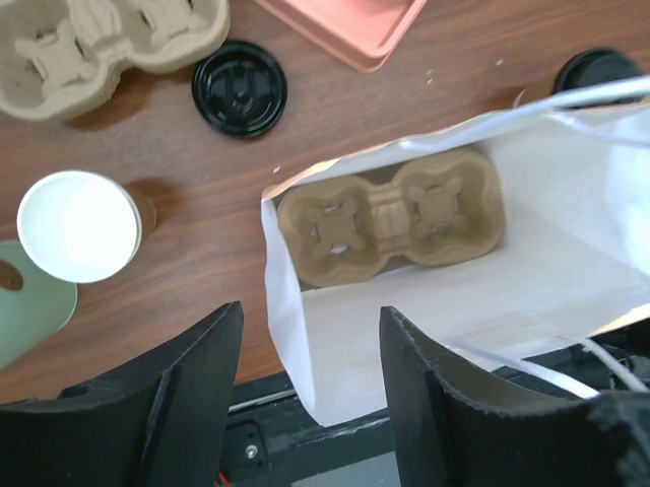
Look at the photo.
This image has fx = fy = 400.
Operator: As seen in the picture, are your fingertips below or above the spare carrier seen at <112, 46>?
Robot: The fingertips appear below the spare carrier seen at <112, 46> in the picture.
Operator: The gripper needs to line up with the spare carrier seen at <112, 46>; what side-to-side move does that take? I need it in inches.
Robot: Approximately 6.9 in left.
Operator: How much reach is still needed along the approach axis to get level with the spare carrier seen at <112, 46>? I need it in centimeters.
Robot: Estimated 26.5 cm.
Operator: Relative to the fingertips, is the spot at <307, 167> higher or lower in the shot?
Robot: In the shot, the spot at <307, 167> appears higher than the fingertips.
